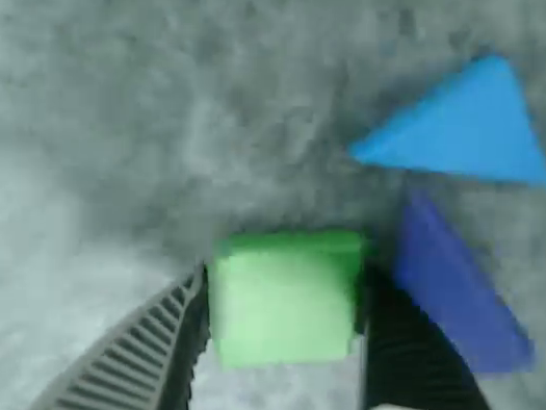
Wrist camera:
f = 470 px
Checking: how far is the spot at x=119, y=127 from my camera right now? Answer in cm. No need to be exact. Return JSON.
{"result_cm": 11}
how far away is the spot at x=446, y=231 from the camera in this shot
Answer in cm. No need to be exact. Return JSON.
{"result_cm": 11}
how far away is the spot at x=446, y=231 from the spot at x=9, y=248
Answer in cm. No need to be exact. Return JSON.
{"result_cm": 11}
Looking at this photo, what's the depth of the spot at x=69, y=15? Answer in cm. No need to be exact. Return JSON.
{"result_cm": 10}
Depth reading at the spot at x=9, y=248? Answer in cm. No need to be exact. Return JSON.
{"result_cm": 12}
How far does the camera sit from the spot at x=92, y=21? Answer in cm. No need to be exact. Return JSON.
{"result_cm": 10}
